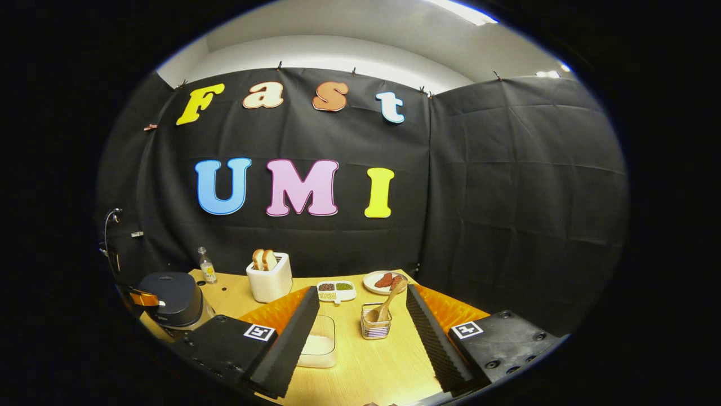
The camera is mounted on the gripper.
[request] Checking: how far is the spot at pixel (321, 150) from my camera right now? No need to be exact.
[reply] Somewhere near 89 centimetres.
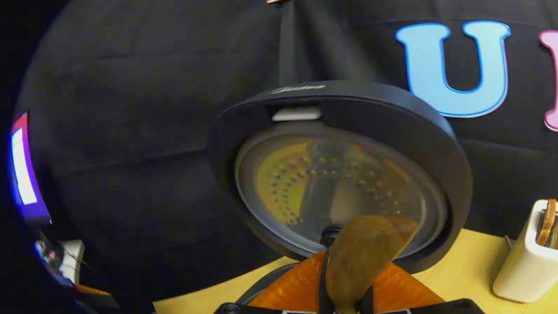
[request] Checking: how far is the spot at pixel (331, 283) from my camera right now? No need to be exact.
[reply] Somewhere near 9 centimetres.
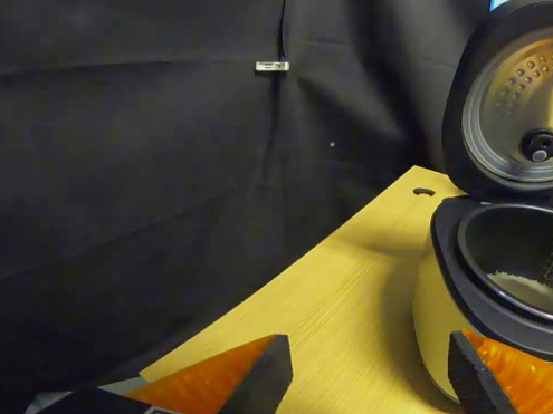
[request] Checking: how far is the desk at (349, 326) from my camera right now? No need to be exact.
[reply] Somewhere near 39 centimetres.
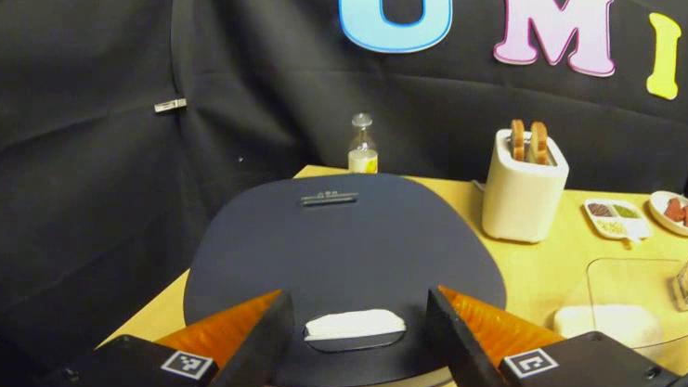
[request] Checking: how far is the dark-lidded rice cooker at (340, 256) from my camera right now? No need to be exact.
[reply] Somewhere near 22 centimetres.
